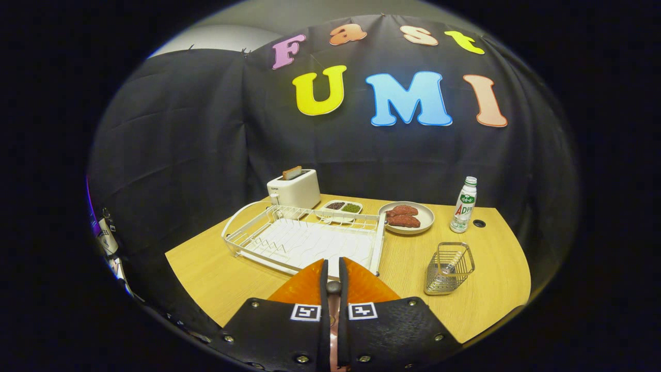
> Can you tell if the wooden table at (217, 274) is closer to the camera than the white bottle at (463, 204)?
Yes.
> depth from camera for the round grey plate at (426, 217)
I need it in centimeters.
Around 55 cm.
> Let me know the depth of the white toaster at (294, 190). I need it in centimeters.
Roughly 61 cm.
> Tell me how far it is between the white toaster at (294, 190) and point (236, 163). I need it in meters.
They're about 0.62 m apart.
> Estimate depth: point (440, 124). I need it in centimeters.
It's 55 cm away.
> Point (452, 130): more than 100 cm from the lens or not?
No.
